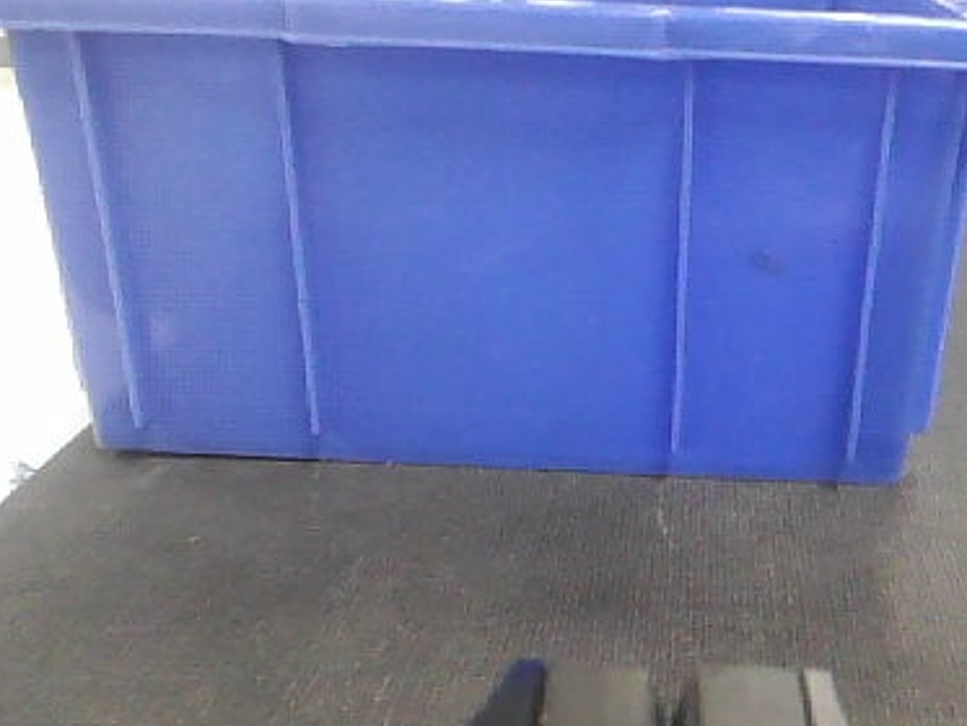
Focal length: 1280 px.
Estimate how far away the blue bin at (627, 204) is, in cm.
44.2
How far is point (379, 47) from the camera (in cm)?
41.5
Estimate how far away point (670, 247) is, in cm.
45.0
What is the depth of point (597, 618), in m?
0.40
